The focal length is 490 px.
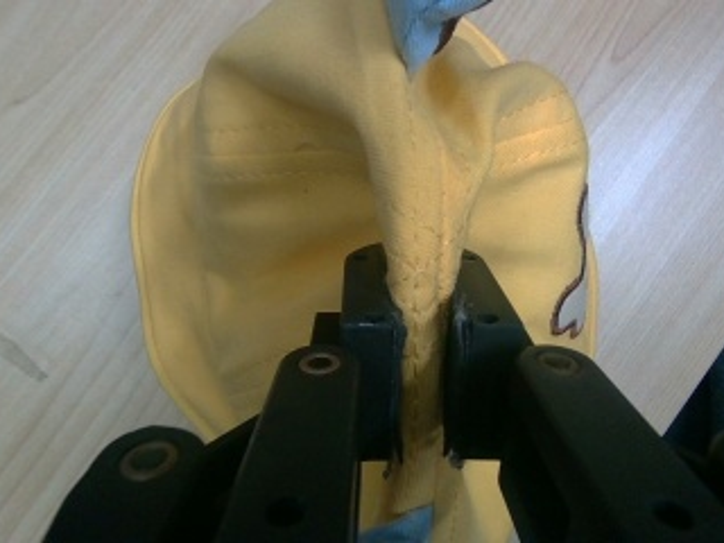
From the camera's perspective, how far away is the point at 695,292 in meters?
0.242

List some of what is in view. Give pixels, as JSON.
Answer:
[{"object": "pinched yellow hat", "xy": [338, 170]}]

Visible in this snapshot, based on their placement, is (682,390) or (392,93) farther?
(682,390)

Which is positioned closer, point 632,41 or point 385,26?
point 385,26

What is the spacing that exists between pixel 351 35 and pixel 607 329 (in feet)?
0.670

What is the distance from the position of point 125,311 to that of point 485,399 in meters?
0.208

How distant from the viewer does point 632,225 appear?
242 mm

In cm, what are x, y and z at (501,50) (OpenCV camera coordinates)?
(6.9, -11.0, 24.3)

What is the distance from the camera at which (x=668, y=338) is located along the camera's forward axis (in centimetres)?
24.1

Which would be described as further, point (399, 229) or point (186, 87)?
point (186, 87)

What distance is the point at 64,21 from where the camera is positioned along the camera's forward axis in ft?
0.794

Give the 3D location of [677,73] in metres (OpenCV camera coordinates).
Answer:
(0.159, -0.100, 0.245)

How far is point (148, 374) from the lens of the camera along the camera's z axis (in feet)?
0.779

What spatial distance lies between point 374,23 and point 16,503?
27.3cm

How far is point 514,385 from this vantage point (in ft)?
0.240

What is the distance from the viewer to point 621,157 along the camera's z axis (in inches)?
9.58

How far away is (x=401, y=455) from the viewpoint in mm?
89

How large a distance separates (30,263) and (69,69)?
9.8cm
